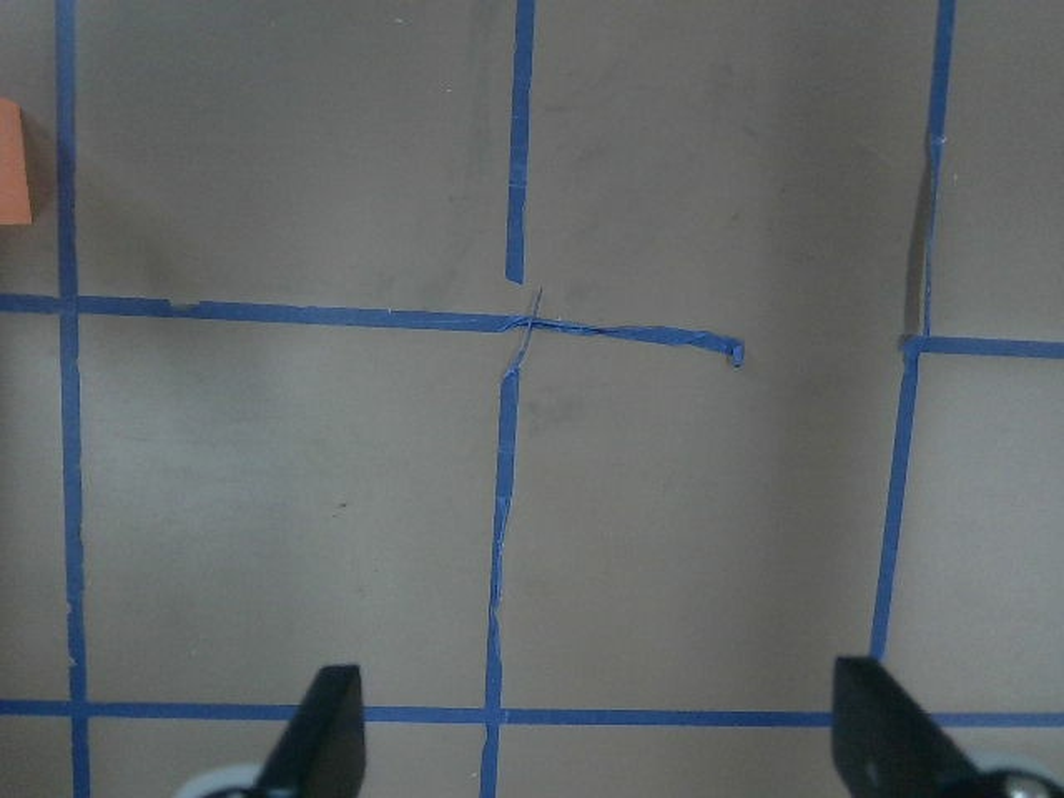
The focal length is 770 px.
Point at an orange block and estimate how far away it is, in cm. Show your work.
Pixel: (12, 150)
Opposite edges: (15, 105), (15, 223)
Size in the image = 223 − 105 = 118 px
Actual size ≈ 6.2 cm
Depth = focal length × actual size / size in the image = 770 × 6.2 / 118 = 40.5 cm
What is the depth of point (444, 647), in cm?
46.2
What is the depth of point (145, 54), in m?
0.405
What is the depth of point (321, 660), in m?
0.458
